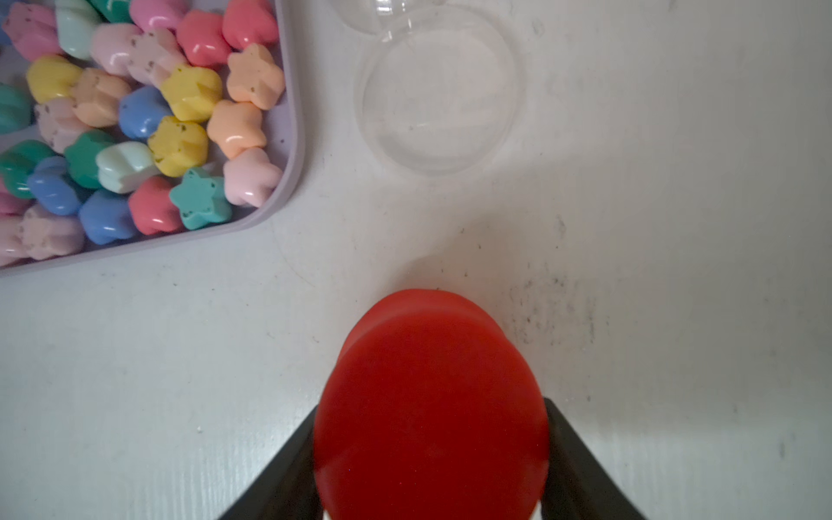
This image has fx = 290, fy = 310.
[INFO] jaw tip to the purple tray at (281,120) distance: 13.3 cm
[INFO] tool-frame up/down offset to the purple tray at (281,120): up: 8.0 cm
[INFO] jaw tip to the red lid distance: 2.9 cm
